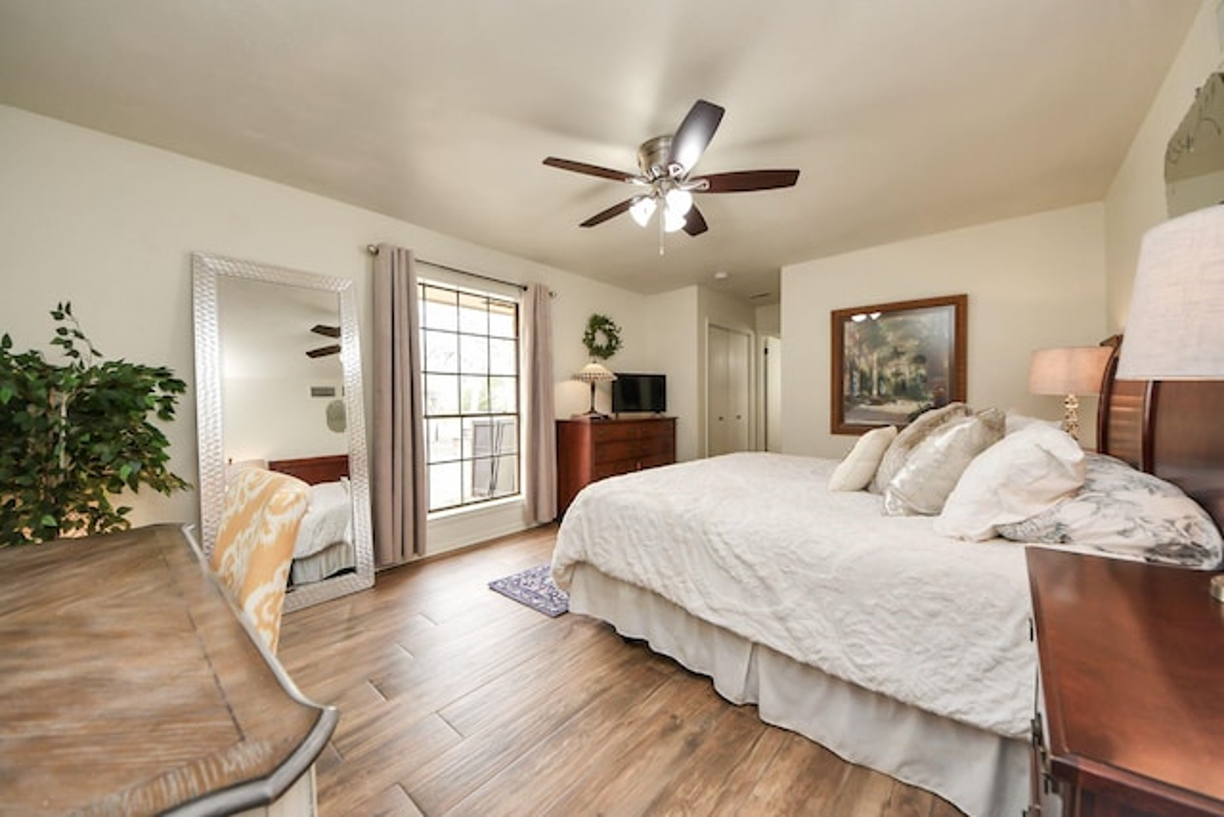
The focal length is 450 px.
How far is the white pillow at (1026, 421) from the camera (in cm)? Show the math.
Edges: (1005, 425), (1063, 422)
Real size ~ 24.9 cm
Size in the image = sqrt((1063 - 1005)**2 + (425 - 422)**2) = 58 px
Distance = focal length * real size / size in the image = 450 * 24.9 / 58 = 193.2 cm
